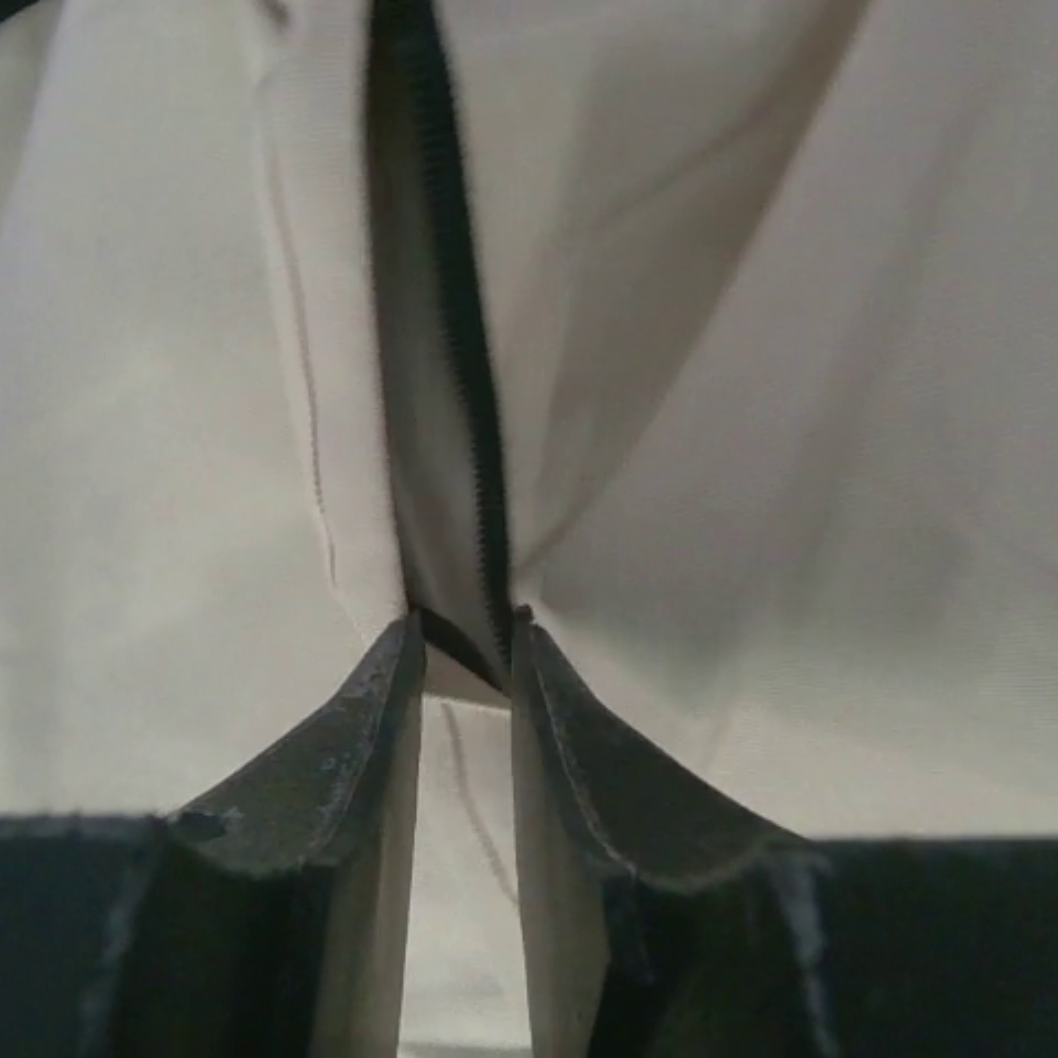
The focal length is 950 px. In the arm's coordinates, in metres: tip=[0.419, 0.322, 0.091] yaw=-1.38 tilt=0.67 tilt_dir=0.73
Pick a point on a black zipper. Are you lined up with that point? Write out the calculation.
Black zipper: at (424, 60)
Spot straight below the gripper: (507, 592)
Offset right in the image ≈ -0.017 m
Offset up in the image ≈ 0.086 m
Image right, in the arm's axes = (cos(yaw), sin(yaw)) = (cos(-1.38), sin(-1.38)) = (0.190, -0.982)
Image up, in the arm's axes = (-sin(yaw), cos(yaw)) = (0.982, 0.190)
Move = offset right * image right + offset up * image up = -0.017 * (0.190, -0.982) + 0.086 * (0.982, 0.190) = (0.081, 0.033) m
Goal = tip + move = (0.419, 0.322) + (0.081, 0.033) = (0.500, 0.355) m
Distance to move = sqrt(0.081^2 + 0.033^2) = 0.087 m
Lined up (within 0.02 m)? 0.087 >= 0.02, so no
